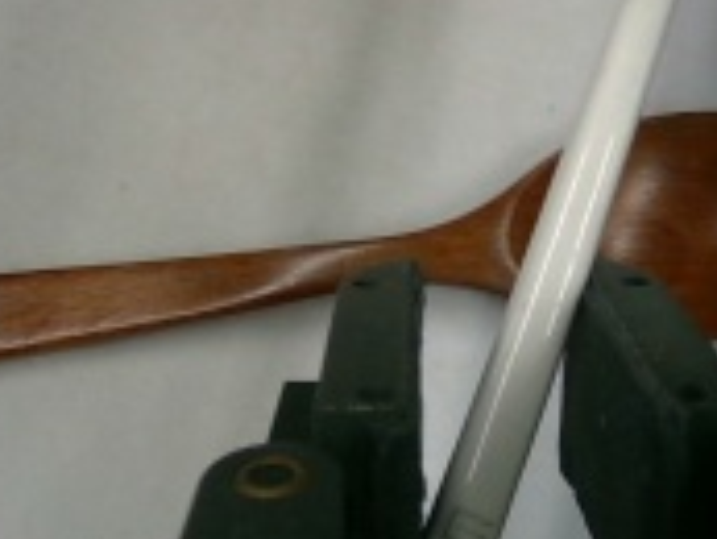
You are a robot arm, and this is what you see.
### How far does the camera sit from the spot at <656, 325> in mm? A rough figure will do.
83

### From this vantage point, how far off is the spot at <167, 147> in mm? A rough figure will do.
170

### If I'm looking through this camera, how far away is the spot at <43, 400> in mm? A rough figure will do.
161

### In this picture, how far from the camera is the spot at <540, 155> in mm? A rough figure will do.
168

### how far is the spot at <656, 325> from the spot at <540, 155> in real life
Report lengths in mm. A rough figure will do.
90

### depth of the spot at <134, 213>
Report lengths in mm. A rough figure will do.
167

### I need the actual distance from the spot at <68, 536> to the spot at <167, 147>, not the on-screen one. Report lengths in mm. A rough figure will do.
71

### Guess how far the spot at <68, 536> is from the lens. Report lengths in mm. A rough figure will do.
156

